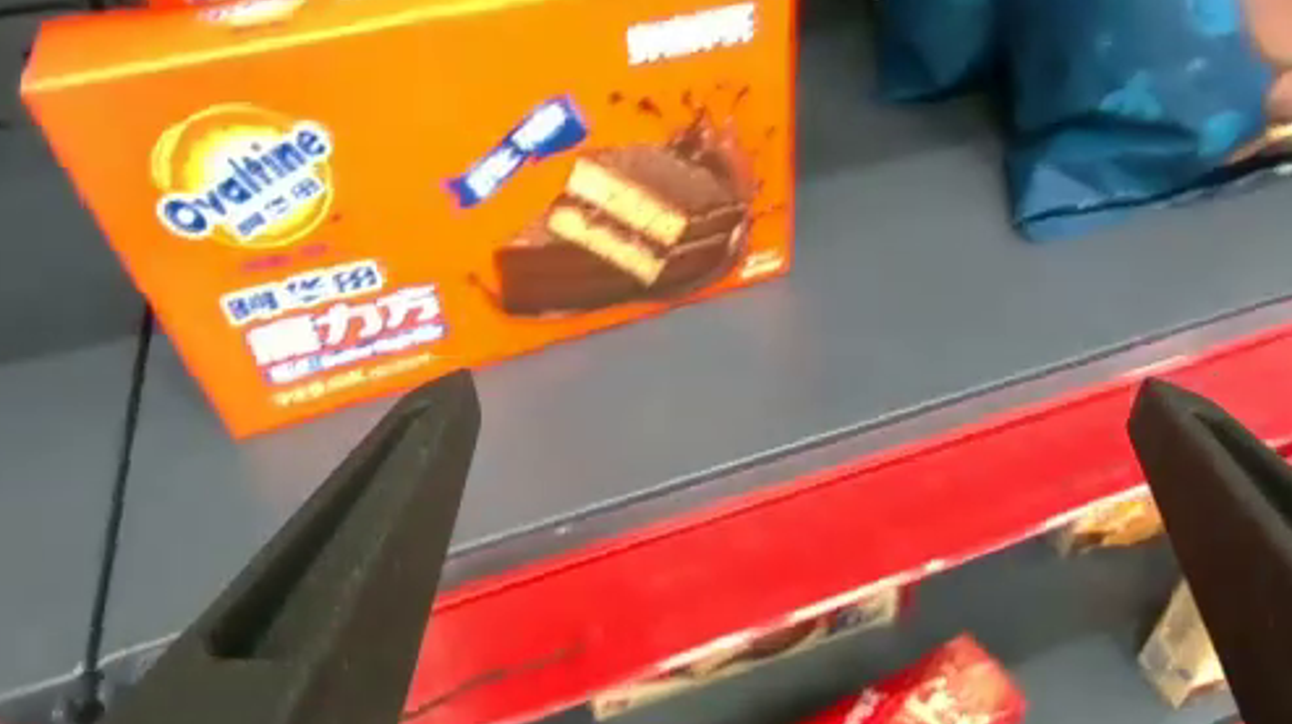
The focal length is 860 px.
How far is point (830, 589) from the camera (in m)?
0.24
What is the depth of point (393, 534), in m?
0.09
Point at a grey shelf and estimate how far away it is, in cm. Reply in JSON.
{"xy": [911, 325], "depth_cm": 27.1}
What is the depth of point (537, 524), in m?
0.22
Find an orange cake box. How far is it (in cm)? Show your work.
Location: (440, 171)
Endpoints: (82, 198), (793, 198)
Size in pixels = 793 − 82 = 711 px
Real size ≈ 18.2 cm
Depth = focal length × real size / size in pixels = 860 × 18.2 / 711 = 22.0 cm
